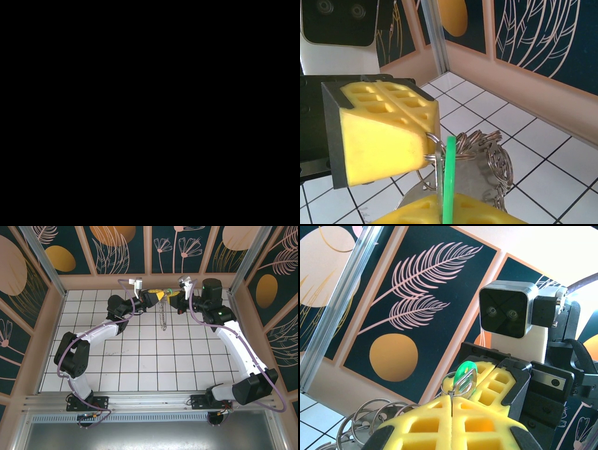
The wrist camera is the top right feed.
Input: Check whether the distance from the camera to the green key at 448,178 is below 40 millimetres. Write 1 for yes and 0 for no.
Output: 0
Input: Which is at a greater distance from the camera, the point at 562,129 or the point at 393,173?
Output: point at 562,129
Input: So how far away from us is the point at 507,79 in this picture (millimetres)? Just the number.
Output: 696
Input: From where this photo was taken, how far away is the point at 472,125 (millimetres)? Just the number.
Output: 653
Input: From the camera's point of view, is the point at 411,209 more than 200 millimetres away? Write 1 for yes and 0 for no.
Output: 0
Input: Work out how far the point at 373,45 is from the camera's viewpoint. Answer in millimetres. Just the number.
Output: 157
